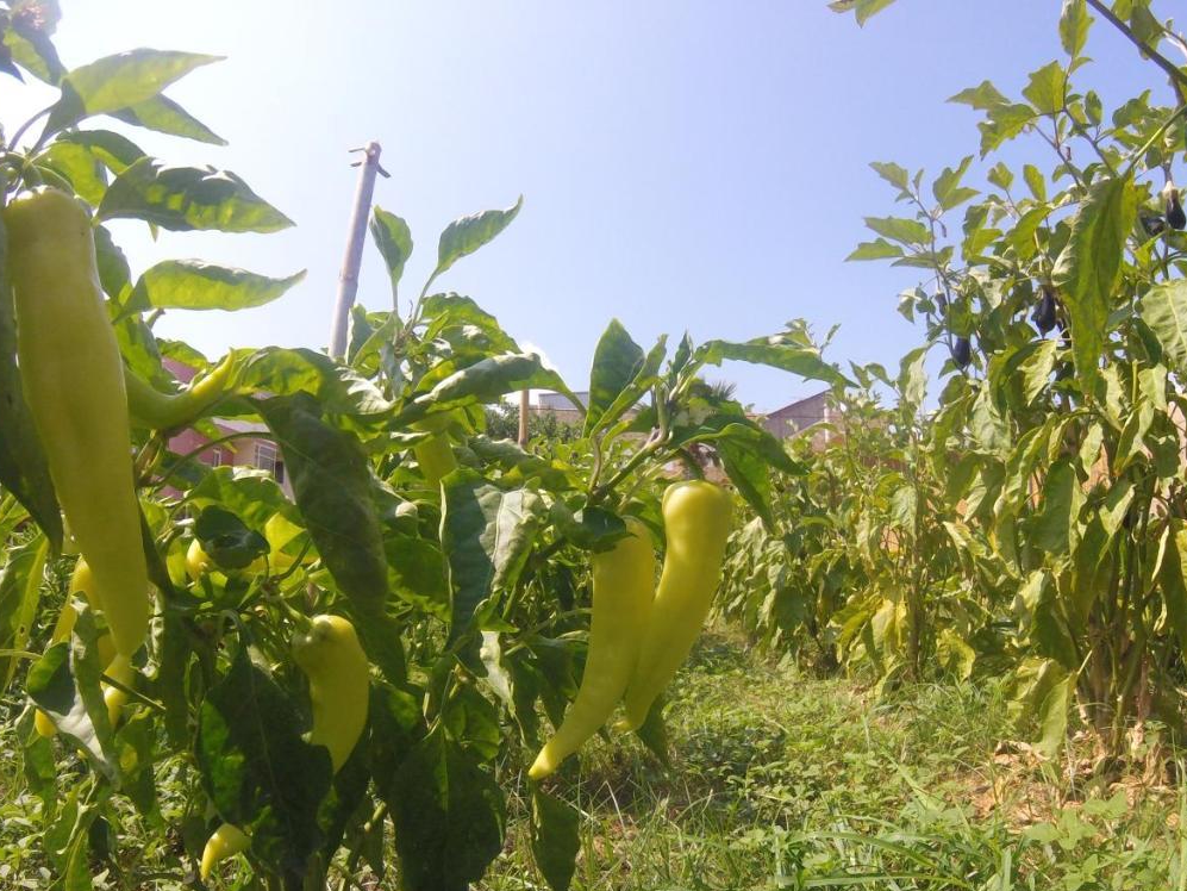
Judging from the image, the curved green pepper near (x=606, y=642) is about 132mm long.
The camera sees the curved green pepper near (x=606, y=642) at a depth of 592mm.
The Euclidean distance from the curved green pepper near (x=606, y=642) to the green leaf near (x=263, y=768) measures 180mm.
